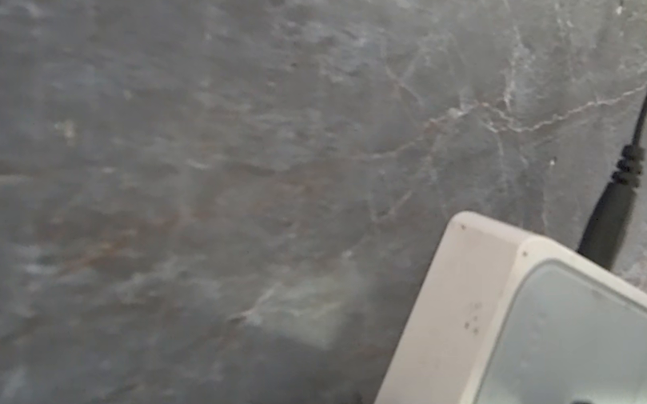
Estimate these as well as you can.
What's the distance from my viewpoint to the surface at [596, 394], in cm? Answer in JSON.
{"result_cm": 9.6}
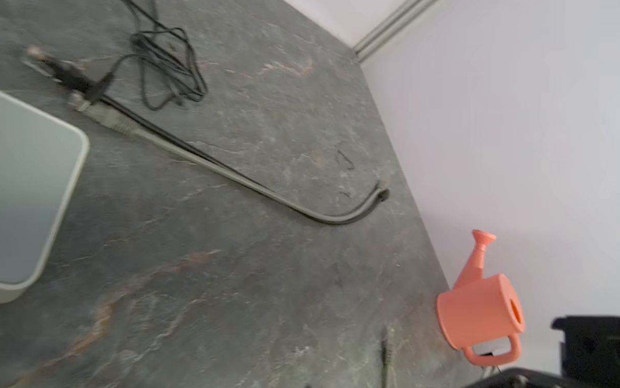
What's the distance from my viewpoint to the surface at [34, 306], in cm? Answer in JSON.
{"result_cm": 21.3}
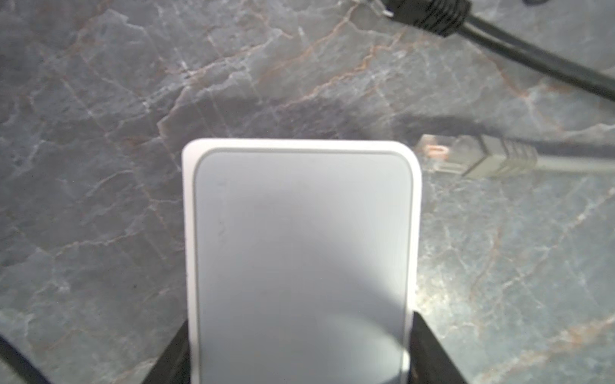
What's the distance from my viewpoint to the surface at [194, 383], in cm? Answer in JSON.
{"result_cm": 7.7}
